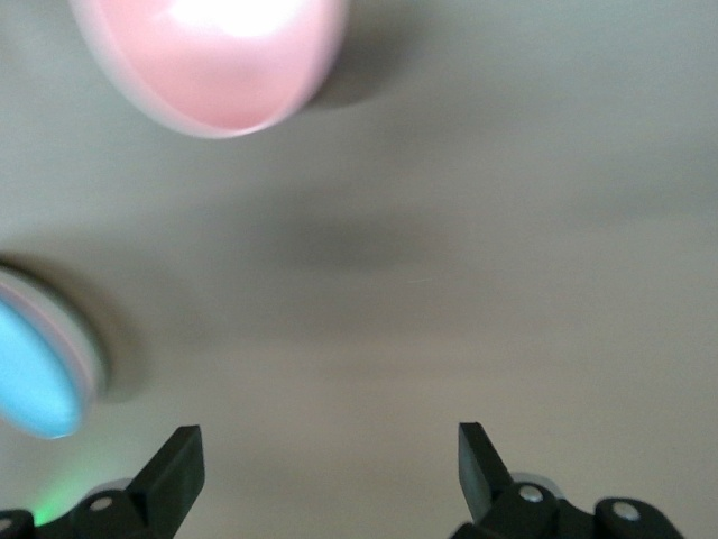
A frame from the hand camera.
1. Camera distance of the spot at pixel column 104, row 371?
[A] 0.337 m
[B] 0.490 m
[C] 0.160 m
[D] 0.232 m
B
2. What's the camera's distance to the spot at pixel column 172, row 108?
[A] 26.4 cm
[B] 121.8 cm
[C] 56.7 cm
A
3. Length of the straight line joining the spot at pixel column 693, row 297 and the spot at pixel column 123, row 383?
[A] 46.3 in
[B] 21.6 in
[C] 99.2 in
B
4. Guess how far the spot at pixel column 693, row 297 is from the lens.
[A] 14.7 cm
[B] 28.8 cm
B
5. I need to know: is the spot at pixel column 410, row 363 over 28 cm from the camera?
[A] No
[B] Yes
B
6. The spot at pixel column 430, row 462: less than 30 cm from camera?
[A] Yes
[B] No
B
